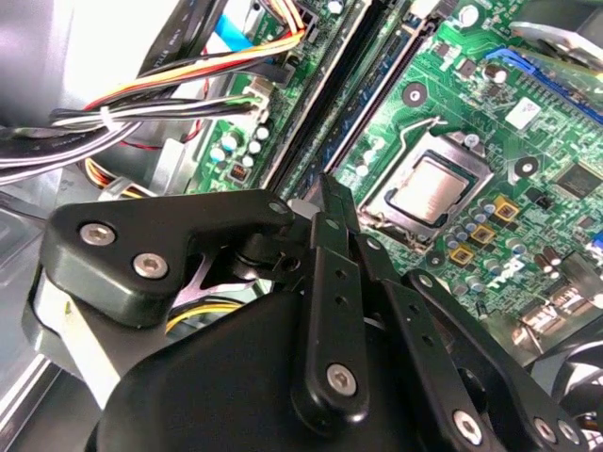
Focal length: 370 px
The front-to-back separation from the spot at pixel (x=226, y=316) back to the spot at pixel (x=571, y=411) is 12.1 cm.
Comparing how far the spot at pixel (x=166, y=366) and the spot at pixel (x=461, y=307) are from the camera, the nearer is the spot at pixel (x=166, y=366).
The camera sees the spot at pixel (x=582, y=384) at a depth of 19.8 cm.
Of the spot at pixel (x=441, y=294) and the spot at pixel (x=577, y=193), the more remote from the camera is the spot at pixel (x=577, y=193).
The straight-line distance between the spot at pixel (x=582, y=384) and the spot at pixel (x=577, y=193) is 10.3 cm.
